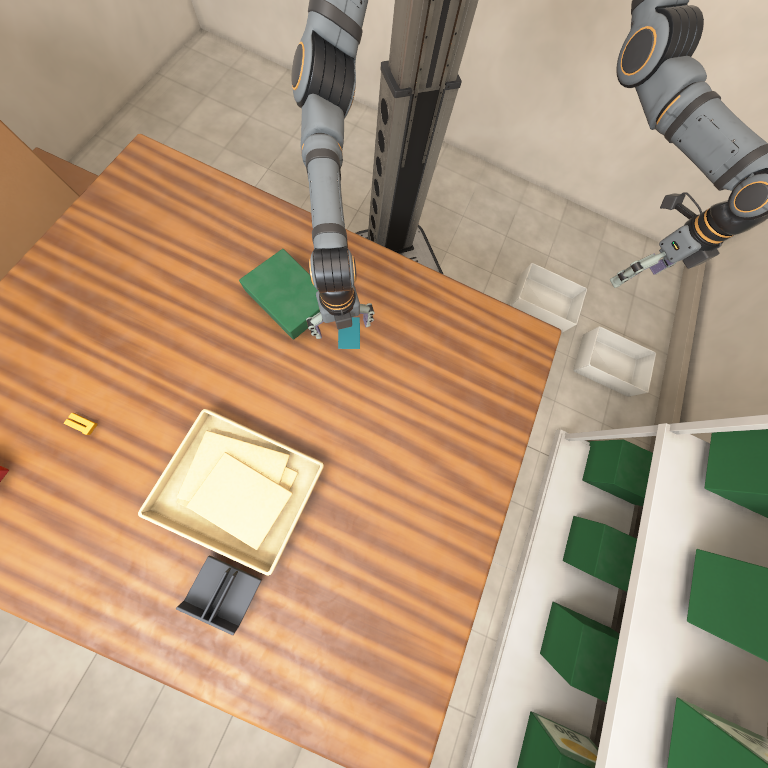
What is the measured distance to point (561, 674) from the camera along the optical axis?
117.9cm

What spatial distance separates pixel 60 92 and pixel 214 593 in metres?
2.507

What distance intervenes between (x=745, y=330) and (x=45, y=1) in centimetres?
370.4

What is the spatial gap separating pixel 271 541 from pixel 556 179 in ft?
8.289

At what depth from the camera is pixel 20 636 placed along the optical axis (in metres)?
1.167

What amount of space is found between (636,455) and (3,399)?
2199 mm

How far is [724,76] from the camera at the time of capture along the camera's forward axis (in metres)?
1.299

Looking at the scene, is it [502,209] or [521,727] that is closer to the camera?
[521,727]

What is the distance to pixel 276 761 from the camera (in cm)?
116.6

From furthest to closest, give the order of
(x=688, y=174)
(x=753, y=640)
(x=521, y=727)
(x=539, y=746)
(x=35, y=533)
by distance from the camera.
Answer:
(x=688, y=174) > (x=521, y=727) > (x=539, y=746) > (x=753, y=640) > (x=35, y=533)

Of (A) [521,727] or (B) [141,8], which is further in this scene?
(B) [141,8]

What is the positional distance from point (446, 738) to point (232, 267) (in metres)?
1.989

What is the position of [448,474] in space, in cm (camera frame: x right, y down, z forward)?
(16.7, 23.5, 76.7)

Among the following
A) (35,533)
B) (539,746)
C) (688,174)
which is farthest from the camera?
(688,174)

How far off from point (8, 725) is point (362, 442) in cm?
178.8

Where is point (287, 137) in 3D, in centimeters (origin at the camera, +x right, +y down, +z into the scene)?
(-61.2, -156.2, 187.3)

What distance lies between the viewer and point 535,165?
1911mm

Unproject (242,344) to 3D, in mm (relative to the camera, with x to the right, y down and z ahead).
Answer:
(-376, -105, 786)

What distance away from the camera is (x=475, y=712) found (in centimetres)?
127.6

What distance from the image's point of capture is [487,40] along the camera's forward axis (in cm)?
150.0

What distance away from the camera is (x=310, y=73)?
458mm

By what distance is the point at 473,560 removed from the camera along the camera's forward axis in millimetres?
726

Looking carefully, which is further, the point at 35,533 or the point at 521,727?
the point at 521,727
